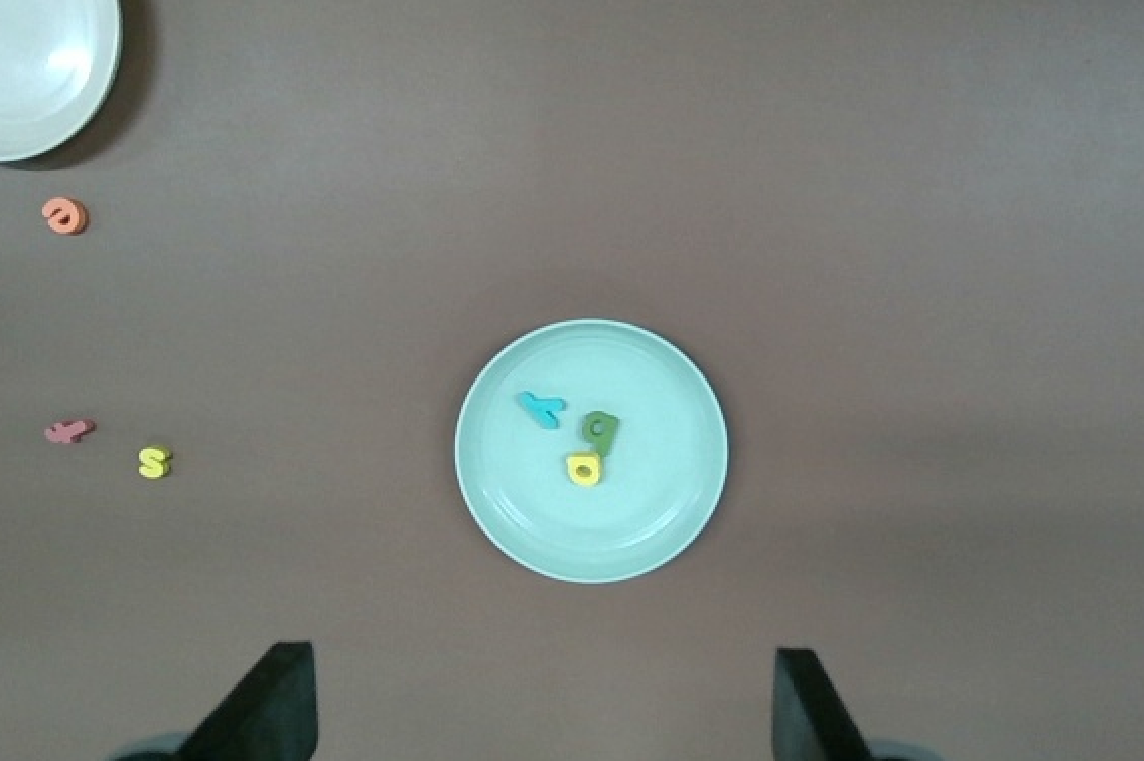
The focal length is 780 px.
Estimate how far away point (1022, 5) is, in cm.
52.3
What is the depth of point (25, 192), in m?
0.57
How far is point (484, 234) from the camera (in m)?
0.56
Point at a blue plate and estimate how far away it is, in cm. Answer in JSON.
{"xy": [573, 528], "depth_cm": 59.7}
